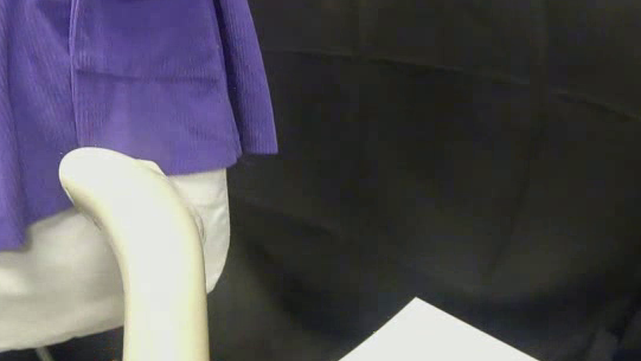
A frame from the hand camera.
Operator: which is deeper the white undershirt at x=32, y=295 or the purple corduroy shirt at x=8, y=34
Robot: It's the white undershirt.
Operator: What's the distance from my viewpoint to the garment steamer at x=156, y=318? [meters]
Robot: The camera is 0.107m from the garment steamer at x=156, y=318.
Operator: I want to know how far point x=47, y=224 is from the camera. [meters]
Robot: It's about 0.235m away.
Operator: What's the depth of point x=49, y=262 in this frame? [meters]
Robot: I'd estimate 0.242m.
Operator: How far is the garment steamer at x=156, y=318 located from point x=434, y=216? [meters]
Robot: Roughly 0.622m.
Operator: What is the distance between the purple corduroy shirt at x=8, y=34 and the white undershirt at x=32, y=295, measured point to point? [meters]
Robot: Close to 0.240m.
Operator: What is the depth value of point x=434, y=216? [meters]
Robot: The camera is 0.674m from point x=434, y=216.
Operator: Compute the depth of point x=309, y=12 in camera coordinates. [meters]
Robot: It's 0.701m away.
